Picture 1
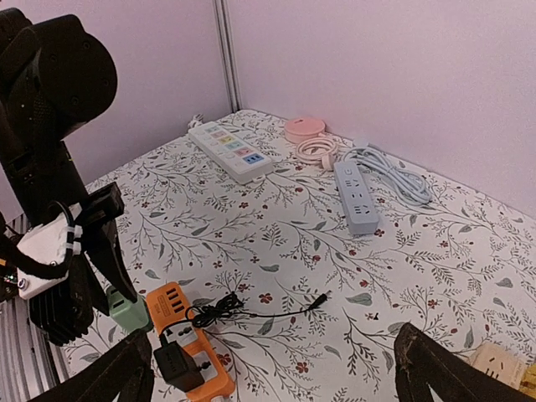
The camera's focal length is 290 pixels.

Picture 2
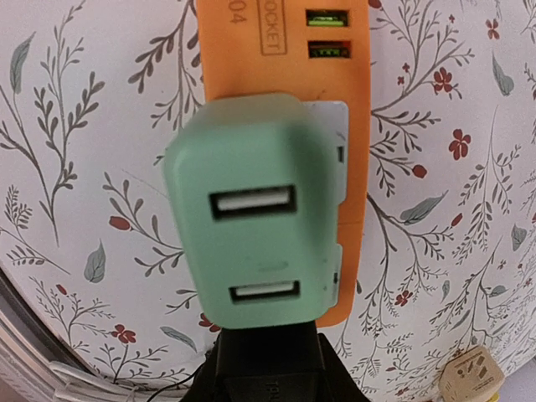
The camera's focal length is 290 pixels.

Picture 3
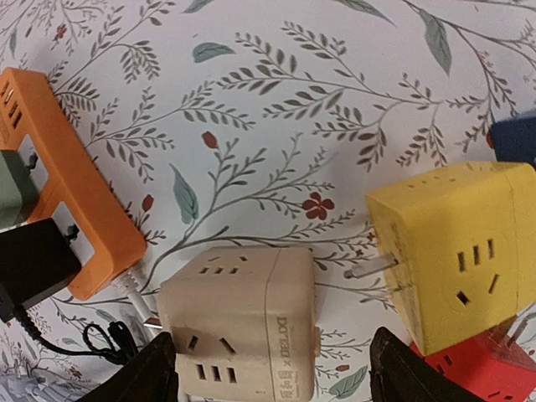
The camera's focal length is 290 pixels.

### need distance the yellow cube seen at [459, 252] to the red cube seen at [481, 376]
~7.0 cm

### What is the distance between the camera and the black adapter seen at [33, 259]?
~10.4 cm

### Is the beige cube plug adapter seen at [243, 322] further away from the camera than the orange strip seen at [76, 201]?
No

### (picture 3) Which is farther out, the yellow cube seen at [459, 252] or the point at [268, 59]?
The point at [268, 59]

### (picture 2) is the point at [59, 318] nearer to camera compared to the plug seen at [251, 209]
No

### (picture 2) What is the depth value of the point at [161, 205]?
~12.0 cm

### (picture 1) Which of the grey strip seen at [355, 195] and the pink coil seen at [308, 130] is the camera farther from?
The pink coil

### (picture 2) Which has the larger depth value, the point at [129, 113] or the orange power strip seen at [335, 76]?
The point at [129, 113]

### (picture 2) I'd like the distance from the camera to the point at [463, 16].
~9.6 cm

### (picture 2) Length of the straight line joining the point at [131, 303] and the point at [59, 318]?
~6.6 cm

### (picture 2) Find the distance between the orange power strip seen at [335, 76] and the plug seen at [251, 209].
~5.4 cm

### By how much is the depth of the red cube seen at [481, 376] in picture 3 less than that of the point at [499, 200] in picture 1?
34.6 cm

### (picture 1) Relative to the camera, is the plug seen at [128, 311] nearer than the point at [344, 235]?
Yes

